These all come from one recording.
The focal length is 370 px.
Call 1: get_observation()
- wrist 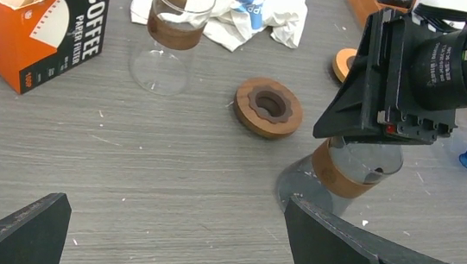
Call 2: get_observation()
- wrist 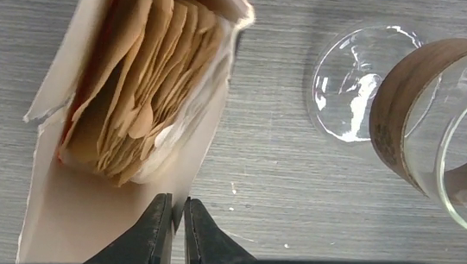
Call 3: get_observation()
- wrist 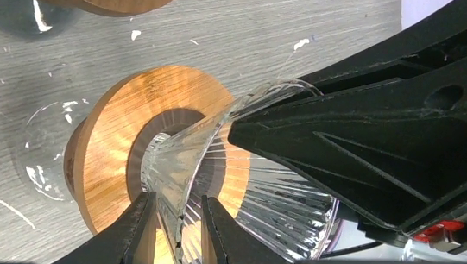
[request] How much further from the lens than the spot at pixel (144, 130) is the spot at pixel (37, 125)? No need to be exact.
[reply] Roughly 4 in.
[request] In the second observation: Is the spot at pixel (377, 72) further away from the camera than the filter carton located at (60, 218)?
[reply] Yes.
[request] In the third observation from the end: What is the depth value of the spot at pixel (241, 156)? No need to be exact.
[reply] Roughly 20 in.
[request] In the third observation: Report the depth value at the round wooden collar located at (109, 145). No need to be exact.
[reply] Roughly 6 in.
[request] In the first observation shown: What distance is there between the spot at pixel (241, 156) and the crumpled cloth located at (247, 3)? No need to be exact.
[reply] Roughly 10 in.
